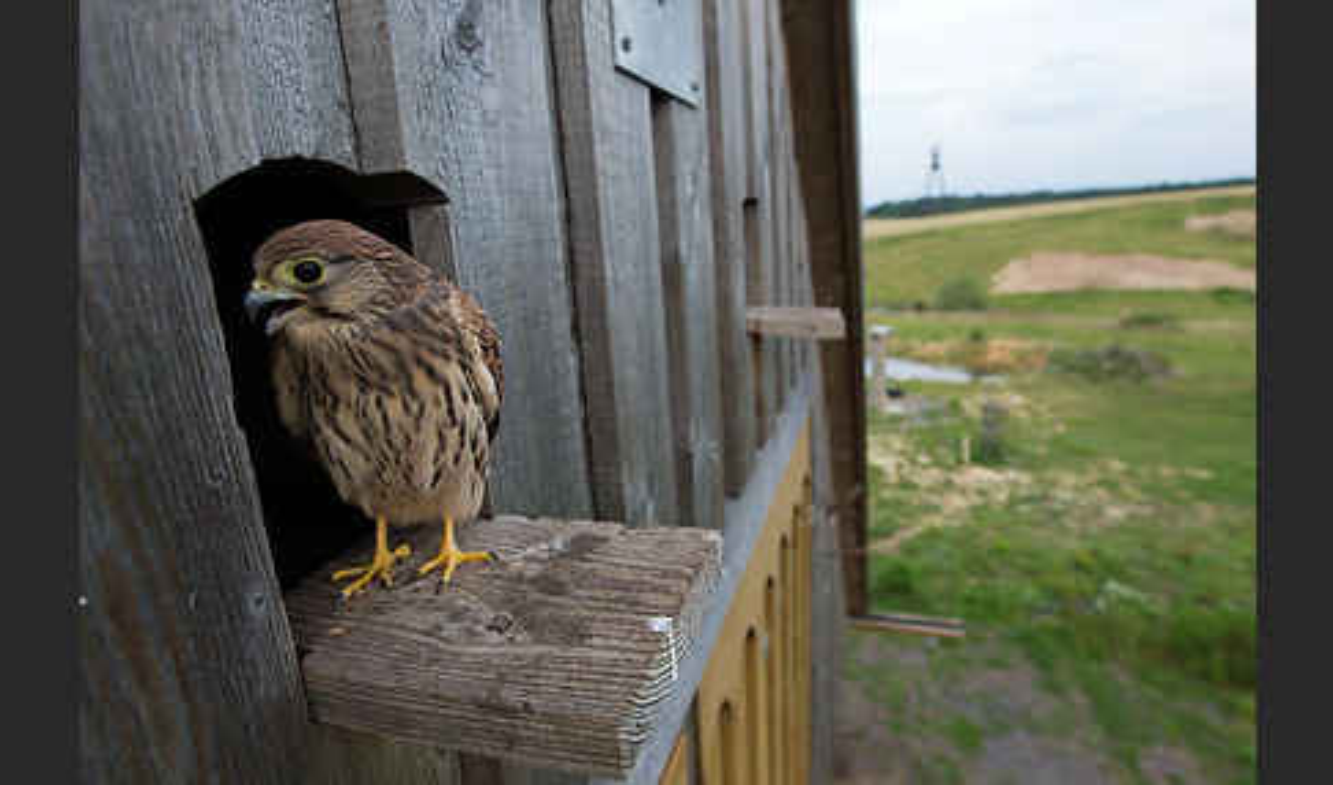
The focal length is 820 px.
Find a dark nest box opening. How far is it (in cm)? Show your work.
Location: (229, 264)
Opposite edges: (283, 588), (294, 160)
Apparent size = sqrt((294 - 283)^2 + (588 - 160)^2) = 428 px
Physical size: about 27.7 cm
Depth = focal length * physical size / apparent size = 820 * 27.7 / 428 = 53.1 cm
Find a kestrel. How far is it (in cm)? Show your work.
Location: (382, 380)
Opposite edges: (314, 220), (459, 564)
Apparent size = sqrt((459 - 314)^2 + (564 - 220)^2) = 373 px
Physical size: about 19.0 cm
Depth = focal length * physical size / apparent size = 820 * 19.0 / 373 = 41.8 cm
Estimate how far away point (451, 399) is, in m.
0.43
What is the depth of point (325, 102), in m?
0.40
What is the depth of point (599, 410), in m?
0.67
